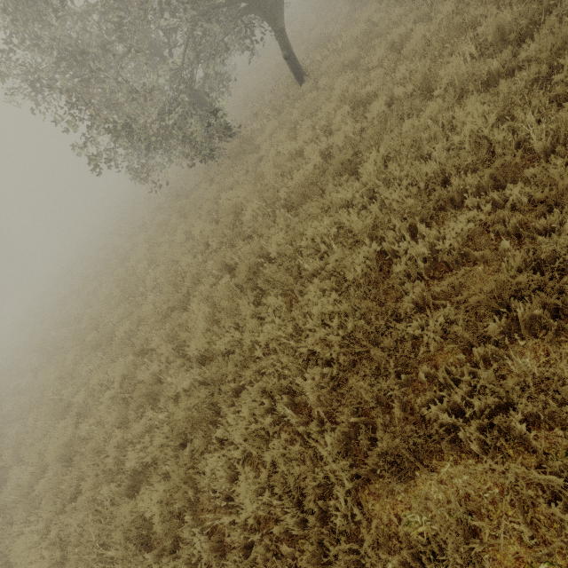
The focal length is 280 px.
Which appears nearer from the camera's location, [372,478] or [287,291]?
[372,478]

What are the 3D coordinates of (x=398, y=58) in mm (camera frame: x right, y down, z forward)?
(2651, -5250, 6602)

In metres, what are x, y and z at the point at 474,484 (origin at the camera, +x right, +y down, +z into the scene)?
(1.47, 1.55, 2.20)

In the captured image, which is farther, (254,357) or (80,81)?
(80,81)

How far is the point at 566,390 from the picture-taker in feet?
6.57

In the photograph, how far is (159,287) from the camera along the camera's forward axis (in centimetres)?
930

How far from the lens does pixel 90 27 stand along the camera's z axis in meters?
9.44

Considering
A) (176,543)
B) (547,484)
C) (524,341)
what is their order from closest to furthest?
(547,484) < (524,341) < (176,543)

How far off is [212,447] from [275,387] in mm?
1215

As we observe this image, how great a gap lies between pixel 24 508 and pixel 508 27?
13060 mm

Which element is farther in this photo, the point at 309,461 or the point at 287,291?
the point at 287,291

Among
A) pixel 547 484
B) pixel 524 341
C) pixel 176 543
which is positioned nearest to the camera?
pixel 547 484

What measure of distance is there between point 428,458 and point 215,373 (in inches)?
120

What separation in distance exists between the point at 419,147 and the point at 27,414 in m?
13.5

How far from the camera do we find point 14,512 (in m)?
6.51

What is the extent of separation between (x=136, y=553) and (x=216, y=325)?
3320 mm

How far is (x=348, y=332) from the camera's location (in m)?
3.39

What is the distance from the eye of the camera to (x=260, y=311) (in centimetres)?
511

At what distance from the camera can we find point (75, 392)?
8695 millimetres

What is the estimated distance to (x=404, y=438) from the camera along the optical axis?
243 centimetres

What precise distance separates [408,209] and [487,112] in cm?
181

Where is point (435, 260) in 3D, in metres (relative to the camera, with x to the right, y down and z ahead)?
(1.95, -0.30, 3.65)

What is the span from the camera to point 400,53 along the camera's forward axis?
278 inches
